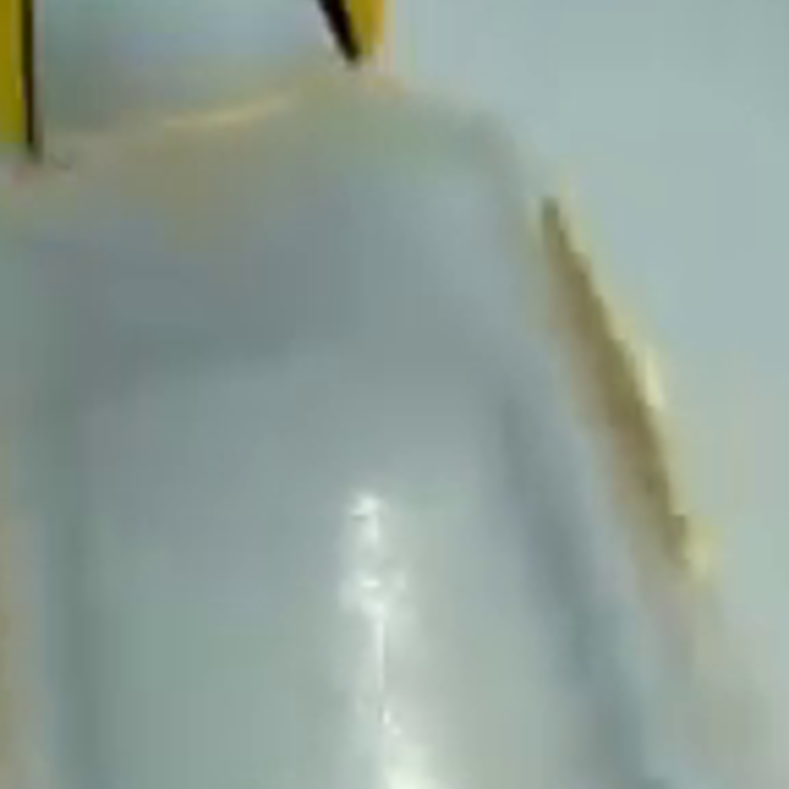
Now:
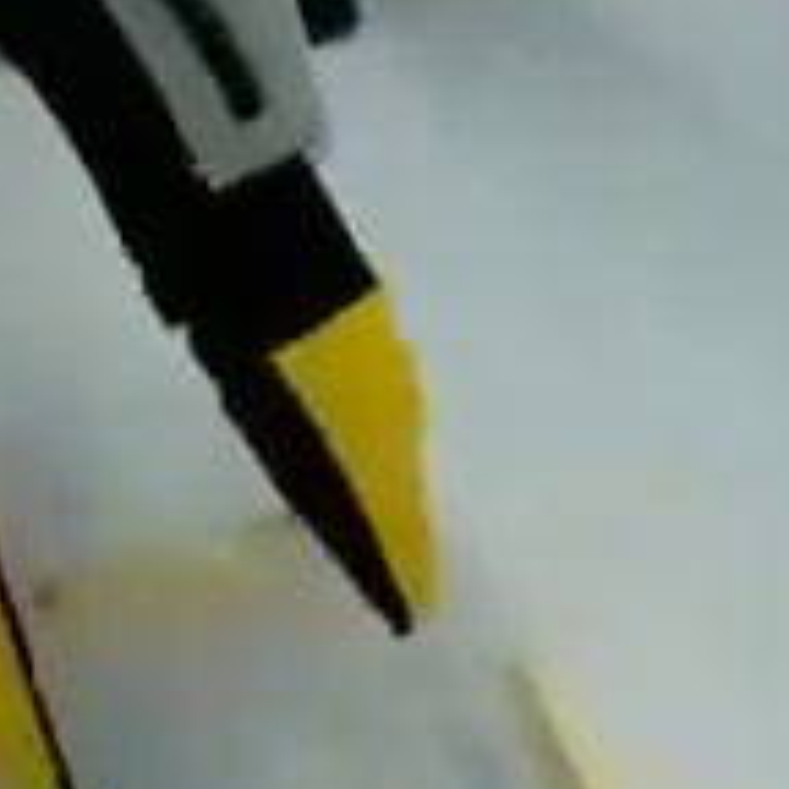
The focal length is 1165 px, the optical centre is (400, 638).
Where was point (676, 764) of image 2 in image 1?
[687, 374]
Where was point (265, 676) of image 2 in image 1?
[290, 258]
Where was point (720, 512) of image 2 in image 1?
[754, 165]
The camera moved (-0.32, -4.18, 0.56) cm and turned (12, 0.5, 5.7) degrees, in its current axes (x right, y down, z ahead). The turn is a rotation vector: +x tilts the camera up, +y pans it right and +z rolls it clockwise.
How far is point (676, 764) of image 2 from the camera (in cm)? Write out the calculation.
Same point in image 1: (687, 374)
Lens distortion: too large to triangulate
Estimated depth ≈ 26.5 cm
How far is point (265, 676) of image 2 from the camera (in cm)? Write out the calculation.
Same point in image 1: (290, 258)
Lens distortion: too large to triangulate
Estimated depth ≈ 29.0 cm
